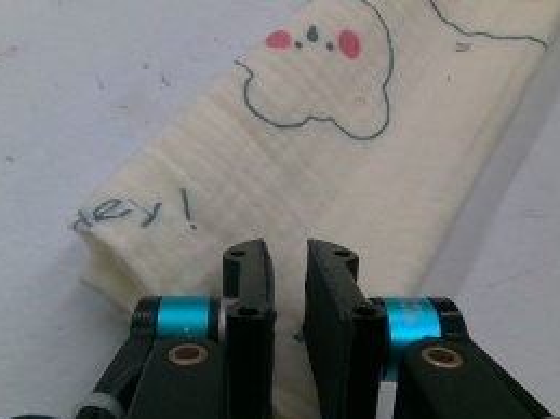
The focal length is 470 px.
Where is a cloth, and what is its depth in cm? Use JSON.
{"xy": [329, 145], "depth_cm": 13.5}
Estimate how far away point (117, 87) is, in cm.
15.3
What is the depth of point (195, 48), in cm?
16.5
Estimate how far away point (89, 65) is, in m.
0.157
